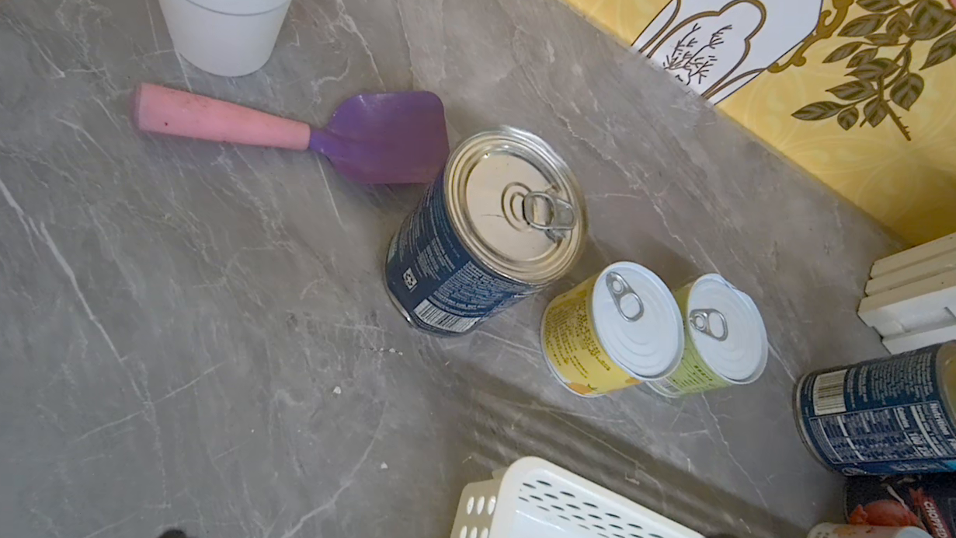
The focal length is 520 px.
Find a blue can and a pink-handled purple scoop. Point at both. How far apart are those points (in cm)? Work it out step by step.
Blue can: pixel (914, 411), depth ≈ 37.5 cm
Pink-handled purple scoop: pixel (381, 139), depth ≈ 37.2 cm
Gap in the image plane ≈ 42.6 cm
Depth gap = 37.5 − 37.2 = 0.3 cm
Total distance = √(gap in the image plane² + depth gap²) = √(42.6² + 0.3²) = 42.6 cm
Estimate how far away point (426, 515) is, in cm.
30.9
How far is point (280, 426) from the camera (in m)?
0.29
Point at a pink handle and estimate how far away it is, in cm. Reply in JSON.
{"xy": [179, 113], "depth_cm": 30.1}
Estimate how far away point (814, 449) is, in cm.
44.3
